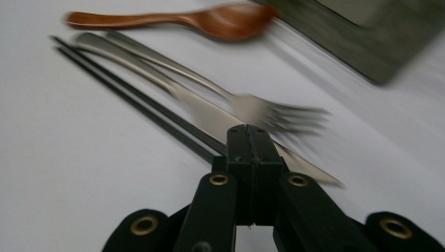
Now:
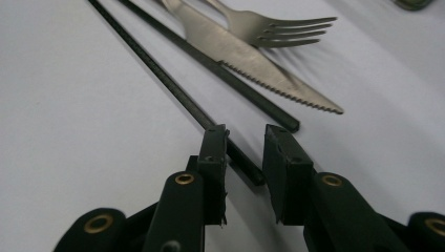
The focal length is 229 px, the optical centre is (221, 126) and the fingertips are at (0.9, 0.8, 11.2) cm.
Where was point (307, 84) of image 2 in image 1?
[307, 160]
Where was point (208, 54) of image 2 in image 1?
[218, 138]
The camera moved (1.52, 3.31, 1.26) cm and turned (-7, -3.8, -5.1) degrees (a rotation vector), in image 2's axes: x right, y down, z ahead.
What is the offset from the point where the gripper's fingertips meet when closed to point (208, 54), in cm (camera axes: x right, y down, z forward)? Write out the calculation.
Same point in image 1: (218, 138)
Lens distortion: small
With the camera's turn undone = (218, 138) rotated by (7, 3.8, 5.1) degrees = (233, 110)
Shift in y = 110 - 54 = 56 px
Pixels from centre = 110 - 126 = -16 px
Depth = (focal length * move down - pixels from centre * move ahead) / shift = (229 * 3.31 - (-16) * 1.26) / 56 = (757.99 - (-20.16)) / 56 = 778.15 / 56 = 13.9 cm
Right of the camera = (x - centre x) * depth / focal length = (208 - 221) * 13.9 / 229 = -0.8 cm
Down from the camera = (y - centre y) * depth / focal length = (54 - 126) * 13.9 / 229 = -4.4 cm
From the fingertips = (right, down, depth) - fingertips = (-0.8, -4.4, 13.9) - (0.9, 0.8, 11.2) = (-1.7, -5.2, 2.7) cm
Between the fingers? no
